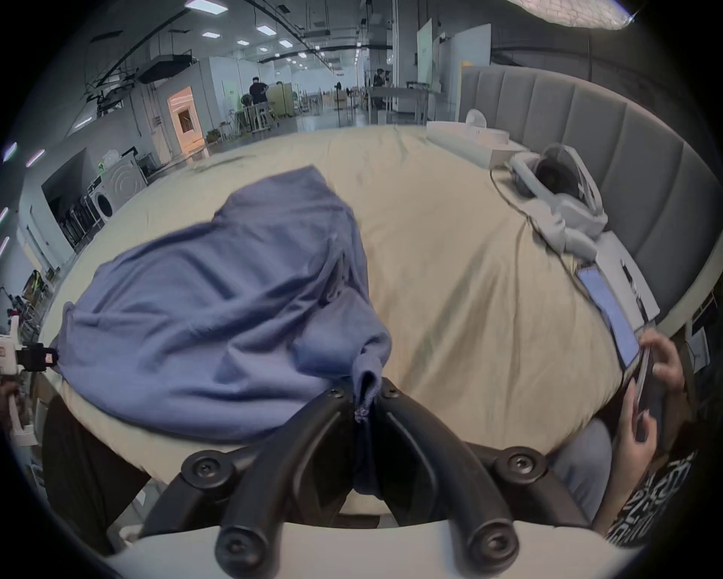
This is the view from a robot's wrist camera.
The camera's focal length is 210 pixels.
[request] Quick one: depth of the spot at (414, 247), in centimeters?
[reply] ~24.3 cm
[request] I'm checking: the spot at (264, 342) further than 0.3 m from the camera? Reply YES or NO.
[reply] NO
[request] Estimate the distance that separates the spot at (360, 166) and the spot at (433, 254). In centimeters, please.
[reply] ~30.7 cm
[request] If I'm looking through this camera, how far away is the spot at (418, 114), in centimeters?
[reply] ~345.5 cm
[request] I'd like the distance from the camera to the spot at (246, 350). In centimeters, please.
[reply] ~14.4 cm
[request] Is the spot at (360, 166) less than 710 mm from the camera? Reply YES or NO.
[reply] YES
